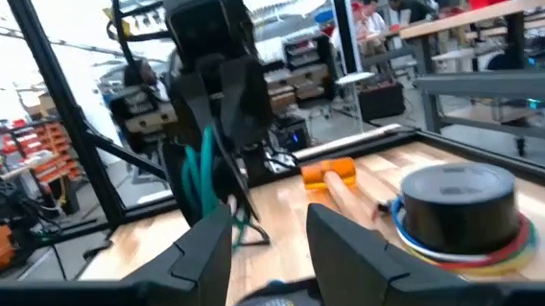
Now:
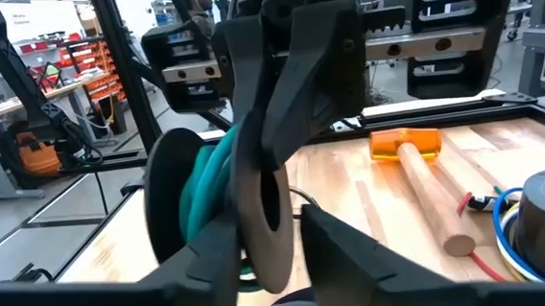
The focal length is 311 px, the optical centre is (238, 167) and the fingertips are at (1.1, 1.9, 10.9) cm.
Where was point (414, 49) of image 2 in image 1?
[294, 80]
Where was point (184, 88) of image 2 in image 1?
[142, 138]
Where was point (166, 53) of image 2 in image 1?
[126, 110]
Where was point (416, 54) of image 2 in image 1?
[295, 83]
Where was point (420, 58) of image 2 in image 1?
[298, 85]
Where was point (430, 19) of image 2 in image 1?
[298, 64]
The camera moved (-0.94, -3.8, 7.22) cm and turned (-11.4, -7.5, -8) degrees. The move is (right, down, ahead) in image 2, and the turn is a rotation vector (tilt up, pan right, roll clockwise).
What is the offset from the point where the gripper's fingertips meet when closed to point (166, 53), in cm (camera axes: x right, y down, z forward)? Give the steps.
Same point in image 1: (126, 110)
Lens distortion: small, but the point shifts too little to triangulate reliably
Depth ≈ 20.0 cm
Right of the camera = (x - centre x) * depth / focal length = (166 - 238) * 20.0 / 311 = -4.6 cm
Down from the camera = (y - centre y) * depth / focal length = (53 - 167) * 20.0 / 311 = -7.3 cm
Offset = (right, down, depth) - fingertips = (-4.6, -7.3, 20.0) - (1.1, 1.9, 10.9) = (-5.7, -9.2, 9.1) cm
Is that point where the fingertips would close? no
